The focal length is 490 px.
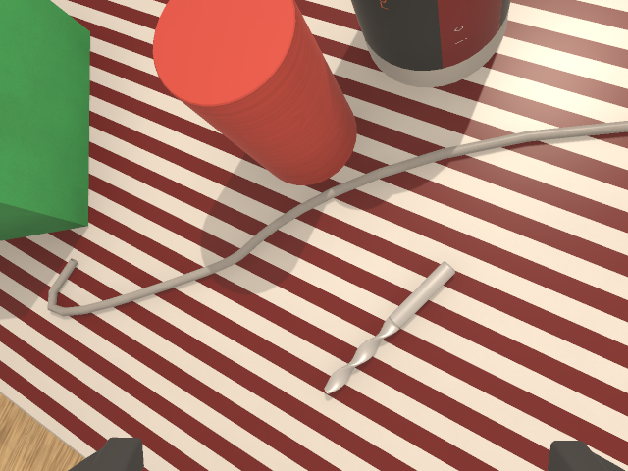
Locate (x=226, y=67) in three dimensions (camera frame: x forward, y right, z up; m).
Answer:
(0.142, -0.025, 0.048)

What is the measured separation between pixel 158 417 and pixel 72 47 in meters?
0.192

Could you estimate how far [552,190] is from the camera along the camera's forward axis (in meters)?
0.191

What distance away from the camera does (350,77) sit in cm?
22.4

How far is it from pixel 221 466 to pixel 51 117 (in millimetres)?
179

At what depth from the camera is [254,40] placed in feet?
0.461

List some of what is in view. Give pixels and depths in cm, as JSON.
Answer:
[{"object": "cylinder", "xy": [257, 82], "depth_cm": 13.8}]

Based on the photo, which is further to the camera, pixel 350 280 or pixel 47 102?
pixel 47 102

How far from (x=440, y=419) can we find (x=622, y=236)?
0.096 m

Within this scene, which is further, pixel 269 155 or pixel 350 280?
pixel 350 280

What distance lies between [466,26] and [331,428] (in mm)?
160

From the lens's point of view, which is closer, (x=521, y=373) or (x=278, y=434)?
(x=521, y=373)

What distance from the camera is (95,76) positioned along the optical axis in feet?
0.878

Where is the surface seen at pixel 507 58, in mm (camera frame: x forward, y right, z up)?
(205, 80, 73)

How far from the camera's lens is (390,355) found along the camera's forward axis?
0.647 feet

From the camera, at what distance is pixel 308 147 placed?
0.601 ft

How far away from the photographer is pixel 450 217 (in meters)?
0.200

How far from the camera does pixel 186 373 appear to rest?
0.221m
